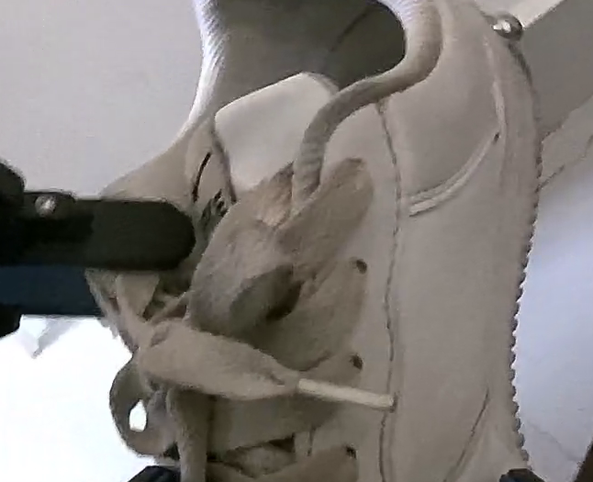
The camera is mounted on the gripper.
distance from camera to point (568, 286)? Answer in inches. That's 13.9 inches.
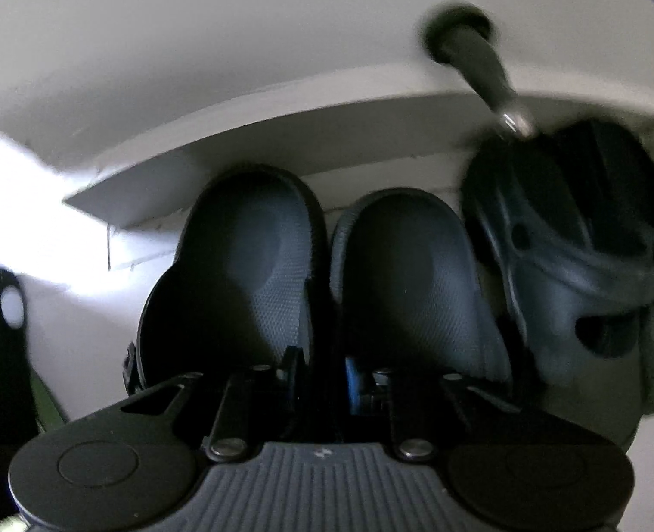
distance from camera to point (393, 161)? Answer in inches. That's 9.2 inches.
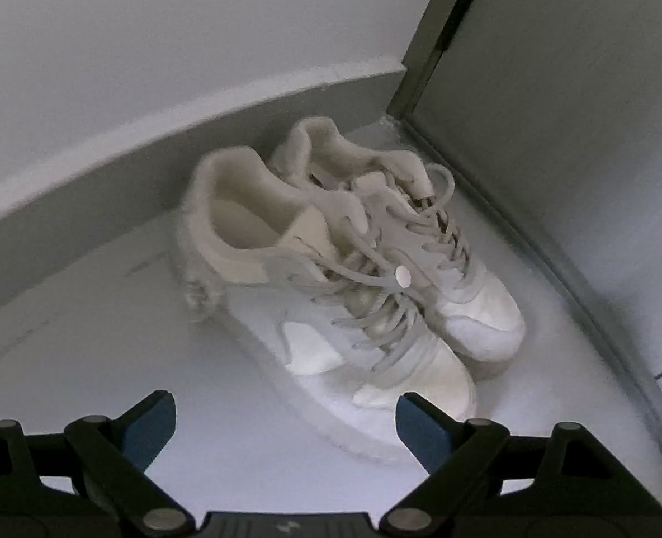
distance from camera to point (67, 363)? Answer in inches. That's 9.1 inches.
